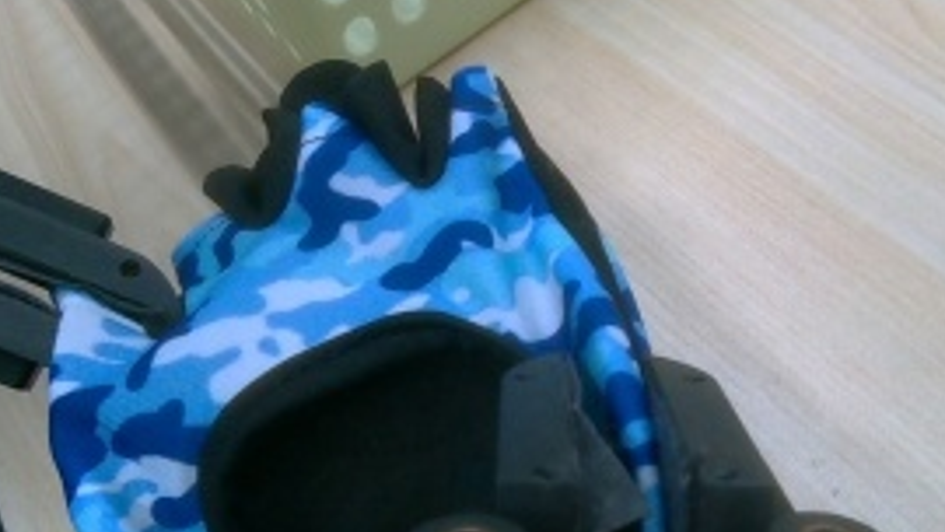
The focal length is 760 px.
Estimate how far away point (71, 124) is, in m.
0.241
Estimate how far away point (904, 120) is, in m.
0.170
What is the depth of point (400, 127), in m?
0.105
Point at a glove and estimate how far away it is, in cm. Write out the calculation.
Pixel: (278, 432)
Edge pixels: (50, 426), (624, 285)
Size in the image = √((624 - 50)² + (426 - 285)²) = 591 px
Real size ≈ 7.0 cm
Distance = focal length · real size / size in the image = 760 · 7.0 / 591 = 9.0 cm
